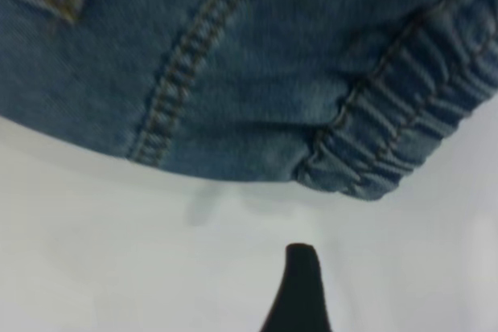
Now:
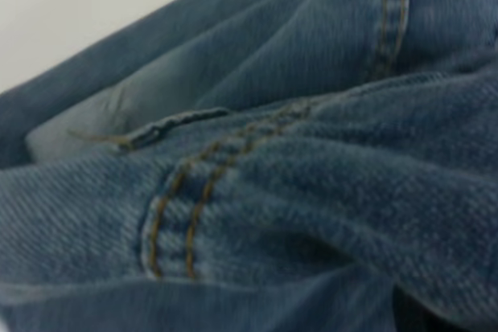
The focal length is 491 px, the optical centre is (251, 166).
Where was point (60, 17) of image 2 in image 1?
out of view
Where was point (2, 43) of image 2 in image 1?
out of view
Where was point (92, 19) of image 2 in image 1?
out of view
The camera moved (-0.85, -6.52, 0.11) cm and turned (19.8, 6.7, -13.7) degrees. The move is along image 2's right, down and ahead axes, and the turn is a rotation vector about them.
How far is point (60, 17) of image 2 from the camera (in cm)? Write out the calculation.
Match in image 1: out of view, so can't triangulate
Depth by eye ≈ 34.4 cm
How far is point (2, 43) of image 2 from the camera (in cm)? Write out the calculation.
Match in image 1: out of view, so can't triangulate
Depth by eye ≈ 33.8 cm
